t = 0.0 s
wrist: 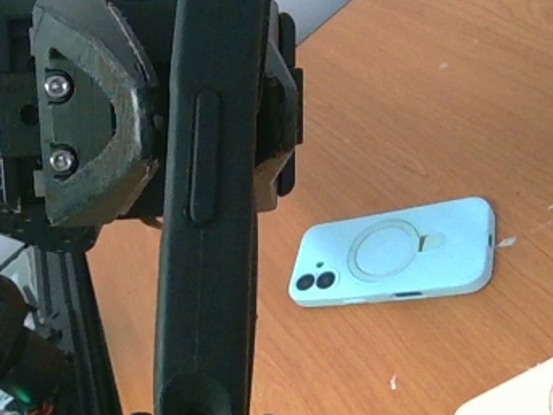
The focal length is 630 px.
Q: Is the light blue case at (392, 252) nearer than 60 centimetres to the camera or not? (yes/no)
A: Yes.
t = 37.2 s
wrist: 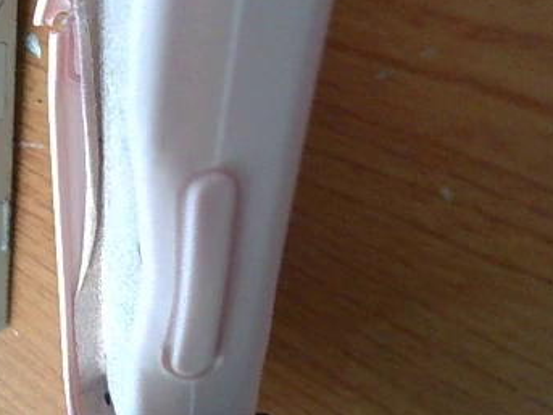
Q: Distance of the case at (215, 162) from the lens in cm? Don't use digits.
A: Five centimetres.
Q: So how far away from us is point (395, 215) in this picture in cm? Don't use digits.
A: Eight centimetres.
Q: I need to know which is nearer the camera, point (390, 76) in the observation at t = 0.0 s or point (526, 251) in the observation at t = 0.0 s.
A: Point (526, 251) in the observation at t = 0.0 s.
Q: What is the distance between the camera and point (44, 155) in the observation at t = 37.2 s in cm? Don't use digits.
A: Thirteen centimetres.
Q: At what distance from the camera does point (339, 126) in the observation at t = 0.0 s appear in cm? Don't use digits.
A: Sixty-three centimetres.
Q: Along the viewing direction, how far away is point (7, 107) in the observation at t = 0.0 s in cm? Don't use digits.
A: Twenty centimetres.
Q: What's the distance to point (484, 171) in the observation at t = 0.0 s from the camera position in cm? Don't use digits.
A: Forty-nine centimetres.
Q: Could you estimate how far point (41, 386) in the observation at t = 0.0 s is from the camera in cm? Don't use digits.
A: Fifty-six centimetres.
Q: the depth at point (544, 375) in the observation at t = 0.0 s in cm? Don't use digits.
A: Thirty-six centimetres.
